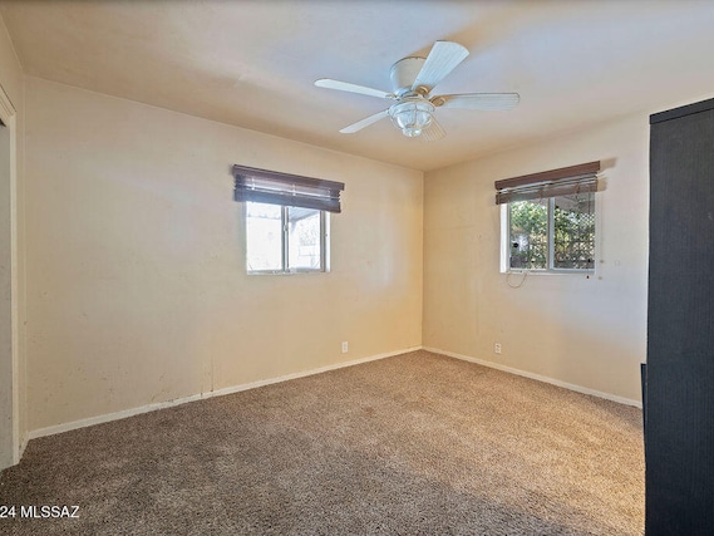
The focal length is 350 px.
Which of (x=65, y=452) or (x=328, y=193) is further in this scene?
(x=328, y=193)

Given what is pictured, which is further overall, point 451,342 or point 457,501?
point 451,342

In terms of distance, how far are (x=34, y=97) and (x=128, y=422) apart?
2.35 m

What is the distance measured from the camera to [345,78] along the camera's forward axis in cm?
231

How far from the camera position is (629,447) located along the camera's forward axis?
2179mm

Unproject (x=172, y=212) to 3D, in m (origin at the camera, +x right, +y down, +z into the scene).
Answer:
(-1.52, -0.46, 2.93)

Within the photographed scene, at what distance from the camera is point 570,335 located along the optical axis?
3.25 meters

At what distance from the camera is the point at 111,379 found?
268 cm

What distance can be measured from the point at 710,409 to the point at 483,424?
2034 mm

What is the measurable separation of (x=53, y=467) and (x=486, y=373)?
352cm

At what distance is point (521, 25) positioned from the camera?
5.78ft

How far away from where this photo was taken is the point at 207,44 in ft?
6.56

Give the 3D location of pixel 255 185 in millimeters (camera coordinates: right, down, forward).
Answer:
(-949, -780, 3305)

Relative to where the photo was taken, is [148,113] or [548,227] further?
[548,227]

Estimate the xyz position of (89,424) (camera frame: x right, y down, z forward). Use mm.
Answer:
(-1928, 1134, 2589)

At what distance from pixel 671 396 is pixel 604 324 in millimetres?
2742

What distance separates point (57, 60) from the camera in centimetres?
221

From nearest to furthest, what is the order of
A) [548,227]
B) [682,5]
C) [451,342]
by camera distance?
1. [682,5]
2. [548,227]
3. [451,342]

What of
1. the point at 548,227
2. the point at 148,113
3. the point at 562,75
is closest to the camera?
the point at 562,75

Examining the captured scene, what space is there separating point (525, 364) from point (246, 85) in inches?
142

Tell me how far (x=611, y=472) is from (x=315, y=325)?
2692mm

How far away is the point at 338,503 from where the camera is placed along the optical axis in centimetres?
173

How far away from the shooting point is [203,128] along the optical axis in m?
3.06
